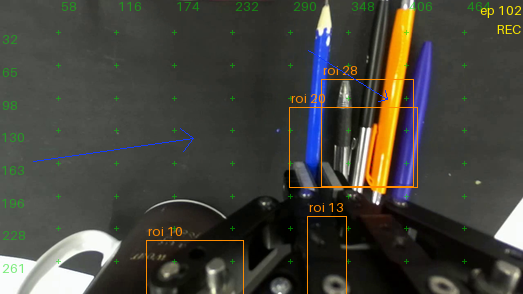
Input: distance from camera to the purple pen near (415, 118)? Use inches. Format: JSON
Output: {"answer_in": 6.7}
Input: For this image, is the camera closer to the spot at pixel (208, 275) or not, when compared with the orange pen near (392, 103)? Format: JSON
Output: {"answer": true}
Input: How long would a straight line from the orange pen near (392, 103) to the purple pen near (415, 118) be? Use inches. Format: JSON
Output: {"answer_in": 0.7}
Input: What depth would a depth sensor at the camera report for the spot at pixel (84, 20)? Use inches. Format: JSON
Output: {"answer_in": 6.7}
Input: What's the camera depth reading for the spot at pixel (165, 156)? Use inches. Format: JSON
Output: {"answer_in": 7.8}
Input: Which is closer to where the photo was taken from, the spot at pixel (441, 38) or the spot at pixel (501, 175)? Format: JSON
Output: {"answer": "spot at pixel (441, 38)"}
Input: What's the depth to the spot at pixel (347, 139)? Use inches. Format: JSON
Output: {"answer_in": 7.1}
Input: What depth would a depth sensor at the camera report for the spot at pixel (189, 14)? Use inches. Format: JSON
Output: {"answer_in": 6.5}
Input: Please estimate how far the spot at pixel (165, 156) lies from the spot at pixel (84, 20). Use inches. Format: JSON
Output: {"answer_in": 3.8}
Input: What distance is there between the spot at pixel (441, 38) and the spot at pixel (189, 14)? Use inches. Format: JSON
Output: {"answer_in": 5.8}
